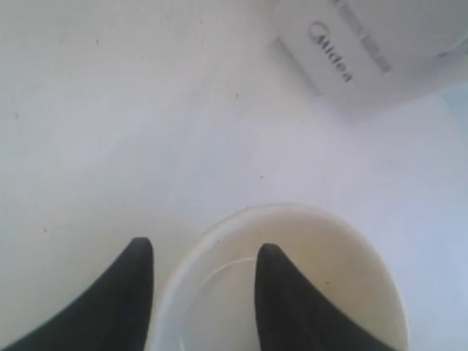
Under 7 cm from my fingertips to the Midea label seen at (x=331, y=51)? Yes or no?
no
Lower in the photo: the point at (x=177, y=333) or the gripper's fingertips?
the point at (x=177, y=333)
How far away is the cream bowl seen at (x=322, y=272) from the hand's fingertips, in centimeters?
12.3 cm
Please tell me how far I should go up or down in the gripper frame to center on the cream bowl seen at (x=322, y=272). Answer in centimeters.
down 5.3 cm
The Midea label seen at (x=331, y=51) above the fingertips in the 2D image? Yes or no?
yes
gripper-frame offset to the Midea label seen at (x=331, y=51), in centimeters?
right 6.4 cm, up 6.2 cm, forward 13.0 cm
